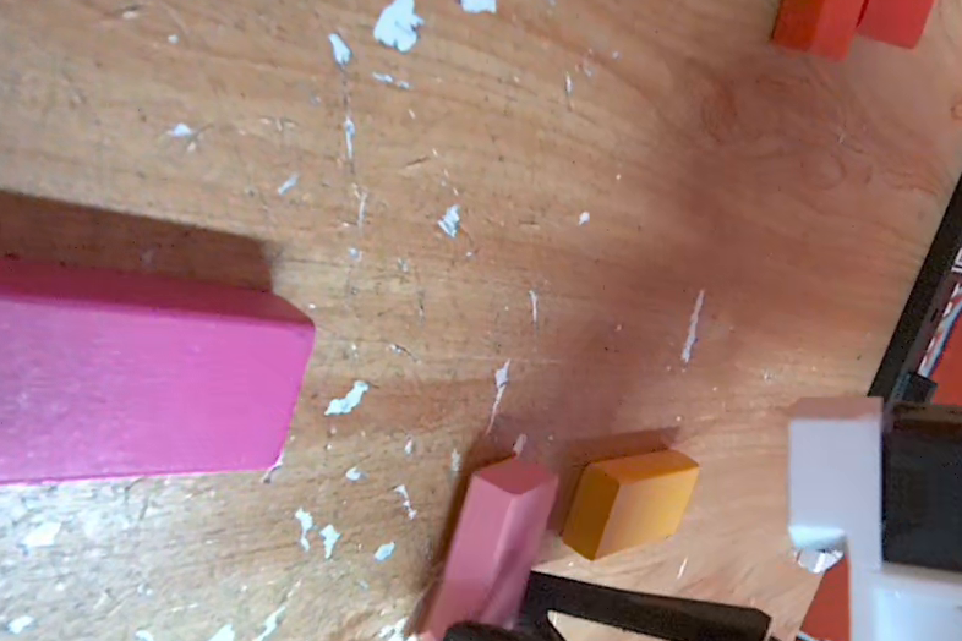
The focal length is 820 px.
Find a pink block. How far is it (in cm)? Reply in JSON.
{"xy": [85, 373], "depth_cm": 12.2}
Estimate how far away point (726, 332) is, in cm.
32.3
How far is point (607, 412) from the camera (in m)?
0.276
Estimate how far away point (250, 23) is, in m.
0.134
